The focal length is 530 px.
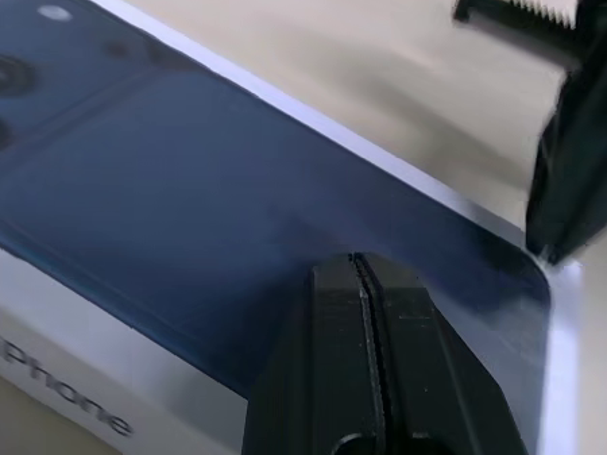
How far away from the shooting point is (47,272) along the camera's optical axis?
0.091 m

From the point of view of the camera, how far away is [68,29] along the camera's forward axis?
0.445 feet

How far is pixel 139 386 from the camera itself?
8.4 centimetres

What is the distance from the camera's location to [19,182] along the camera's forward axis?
10.1 cm

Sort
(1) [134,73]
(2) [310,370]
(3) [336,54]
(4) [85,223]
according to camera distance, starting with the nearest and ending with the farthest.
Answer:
(2) [310,370]
(4) [85,223]
(1) [134,73]
(3) [336,54]

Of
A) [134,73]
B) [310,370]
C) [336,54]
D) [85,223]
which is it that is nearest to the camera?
[310,370]

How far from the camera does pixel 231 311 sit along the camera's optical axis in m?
0.096

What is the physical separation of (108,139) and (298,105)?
59 mm

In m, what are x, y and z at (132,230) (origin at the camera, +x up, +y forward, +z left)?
(-0.001, 0.101, 0.033)

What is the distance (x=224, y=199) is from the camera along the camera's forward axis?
11.6 cm

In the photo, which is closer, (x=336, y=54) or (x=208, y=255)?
(x=208, y=255)

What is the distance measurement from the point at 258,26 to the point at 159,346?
158 mm

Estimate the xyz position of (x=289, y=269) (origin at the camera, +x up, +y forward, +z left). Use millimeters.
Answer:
(-9, 108, 3)

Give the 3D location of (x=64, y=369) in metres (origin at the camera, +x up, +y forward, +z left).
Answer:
(-0.023, 0.086, 0.039)

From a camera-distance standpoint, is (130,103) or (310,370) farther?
(130,103)

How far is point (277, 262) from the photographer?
0.356ft

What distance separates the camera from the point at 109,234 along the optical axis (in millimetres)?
99

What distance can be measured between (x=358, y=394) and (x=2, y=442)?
6.5 cm

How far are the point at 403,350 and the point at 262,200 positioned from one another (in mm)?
63

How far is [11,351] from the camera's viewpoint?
0.288ft

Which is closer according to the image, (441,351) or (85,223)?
(441,351)

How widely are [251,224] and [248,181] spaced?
1.4 cm

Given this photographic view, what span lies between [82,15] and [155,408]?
110 millimetres
